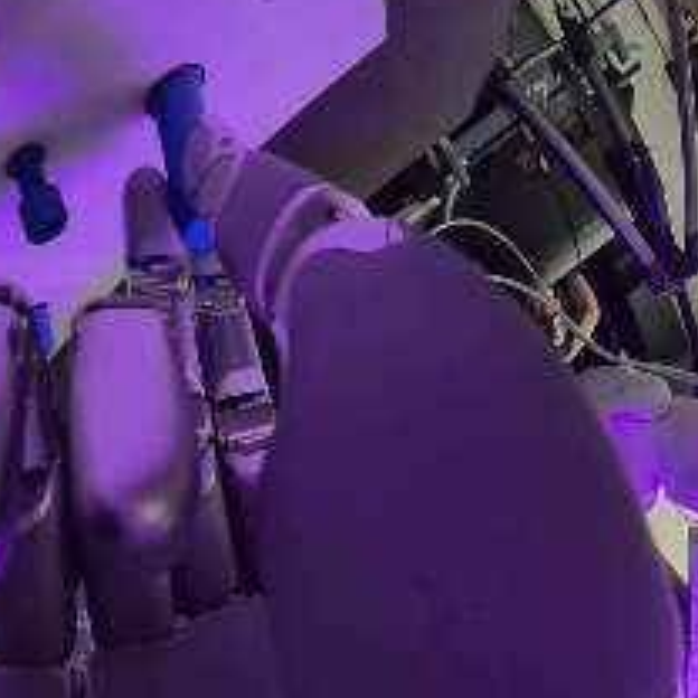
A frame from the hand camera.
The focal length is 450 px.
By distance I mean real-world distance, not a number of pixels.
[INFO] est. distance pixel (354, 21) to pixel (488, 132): 123 centimeters
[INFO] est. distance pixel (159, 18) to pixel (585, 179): 61 centimeters
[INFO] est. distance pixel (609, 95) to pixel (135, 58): 68 centimeters
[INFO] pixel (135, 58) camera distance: 11 centimeters
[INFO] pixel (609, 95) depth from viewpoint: 56 centimeters
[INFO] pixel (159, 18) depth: 10 centimeters
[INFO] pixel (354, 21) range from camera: 18 centimeters
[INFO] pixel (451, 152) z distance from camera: 123 centimeters
